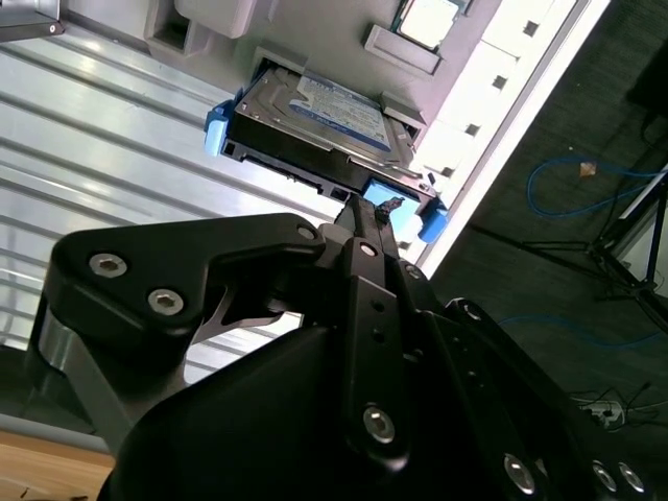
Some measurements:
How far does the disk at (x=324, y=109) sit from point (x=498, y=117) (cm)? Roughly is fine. About 17 cm
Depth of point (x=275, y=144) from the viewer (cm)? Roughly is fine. About 18 cm
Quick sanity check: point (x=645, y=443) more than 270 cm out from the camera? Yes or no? No
